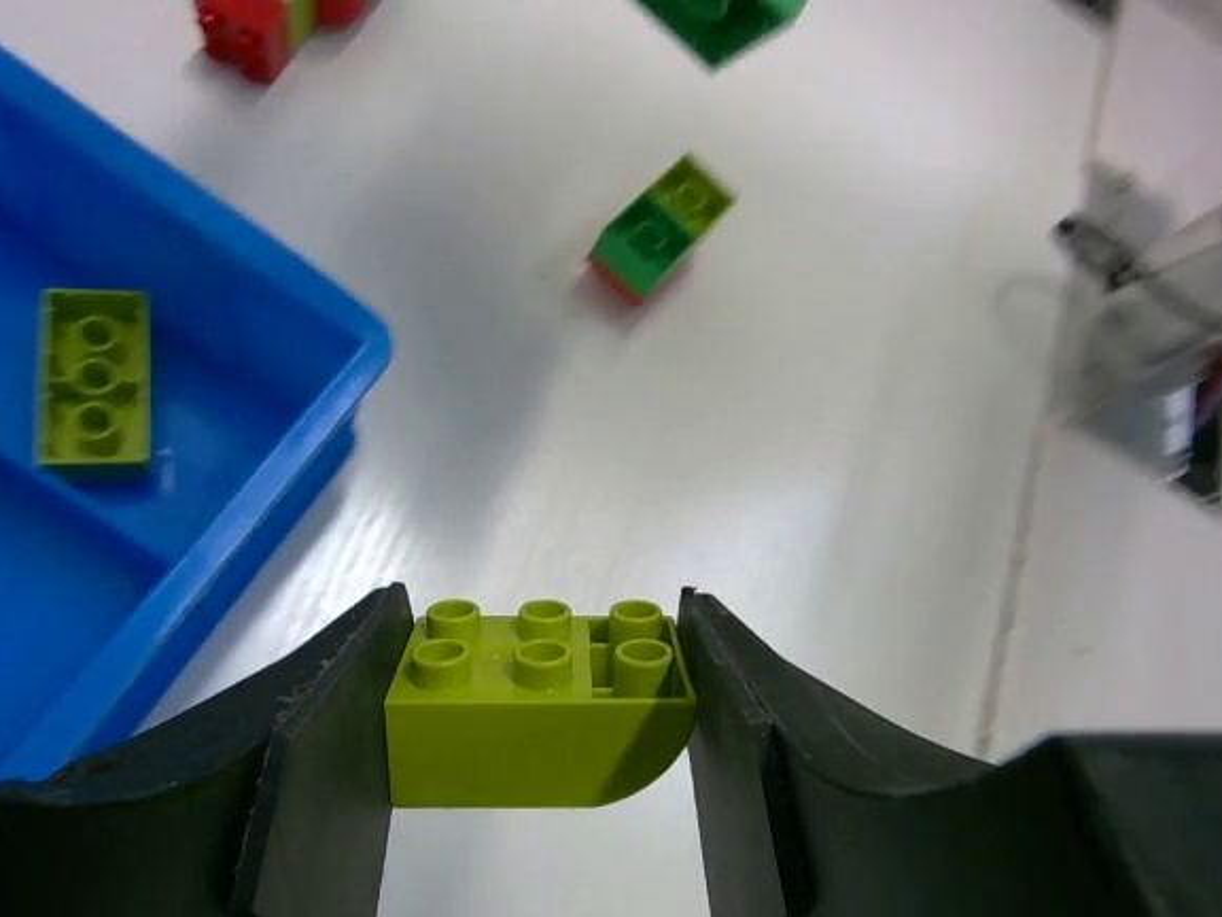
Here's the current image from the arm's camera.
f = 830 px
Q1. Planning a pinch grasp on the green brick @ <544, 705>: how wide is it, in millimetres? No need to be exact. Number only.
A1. 46

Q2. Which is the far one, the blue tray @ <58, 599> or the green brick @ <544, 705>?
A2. blue tray

